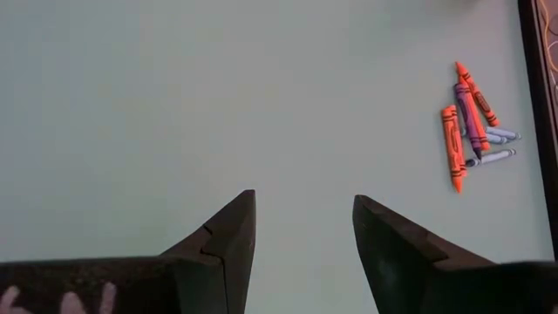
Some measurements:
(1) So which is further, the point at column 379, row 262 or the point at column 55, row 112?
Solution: point at column 55, row 112
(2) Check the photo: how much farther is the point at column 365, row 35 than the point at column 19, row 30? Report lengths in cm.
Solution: 11.6
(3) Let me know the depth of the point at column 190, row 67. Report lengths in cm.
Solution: 21.5
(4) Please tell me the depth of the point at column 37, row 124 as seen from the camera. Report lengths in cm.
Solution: 17.1
